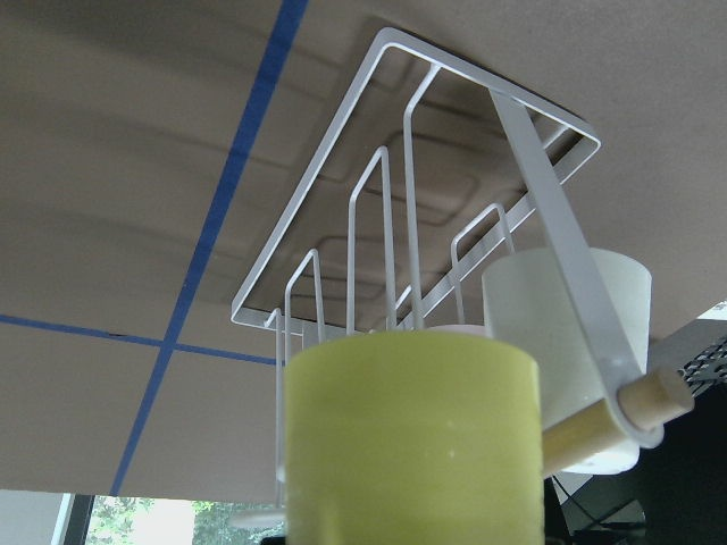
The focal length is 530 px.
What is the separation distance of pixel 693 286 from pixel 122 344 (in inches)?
17.56

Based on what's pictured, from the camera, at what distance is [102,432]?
0.53 m

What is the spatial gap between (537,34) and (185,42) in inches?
6.15

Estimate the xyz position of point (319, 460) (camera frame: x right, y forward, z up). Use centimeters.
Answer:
(-0.9, 10.9, -3.9)

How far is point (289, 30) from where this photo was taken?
0.743 feet

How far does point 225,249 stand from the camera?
332 millimetres

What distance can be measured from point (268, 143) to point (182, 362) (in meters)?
0.24

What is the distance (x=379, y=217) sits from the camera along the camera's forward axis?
0.32 m

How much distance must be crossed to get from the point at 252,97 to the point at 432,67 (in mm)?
85

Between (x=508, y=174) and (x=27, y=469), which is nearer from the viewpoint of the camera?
(x=508, y=174)

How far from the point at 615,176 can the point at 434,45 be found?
144 mm

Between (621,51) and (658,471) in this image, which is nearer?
(621,51)

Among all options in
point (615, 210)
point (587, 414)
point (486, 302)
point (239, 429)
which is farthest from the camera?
point (239, 429)

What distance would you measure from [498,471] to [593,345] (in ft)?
0.23

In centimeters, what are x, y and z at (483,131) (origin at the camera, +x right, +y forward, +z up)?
(6.2, 27.4, 7.3)

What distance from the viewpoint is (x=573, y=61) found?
24.9cm

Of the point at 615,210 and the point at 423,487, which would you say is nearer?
the point at 423,487

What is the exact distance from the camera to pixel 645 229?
0.35 m

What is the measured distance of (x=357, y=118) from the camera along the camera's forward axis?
0.26m

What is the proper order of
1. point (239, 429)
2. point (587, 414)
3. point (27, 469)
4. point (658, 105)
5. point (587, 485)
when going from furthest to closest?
1. point (587, 485)
2. point (27, 469)
3. point (239, 429)
4. point (658, 105)
5. point (587, 414)

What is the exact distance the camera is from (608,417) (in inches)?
5.88

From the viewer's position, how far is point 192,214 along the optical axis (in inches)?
12.04

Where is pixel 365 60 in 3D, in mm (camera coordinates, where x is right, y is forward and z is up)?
(0, 237, 95)
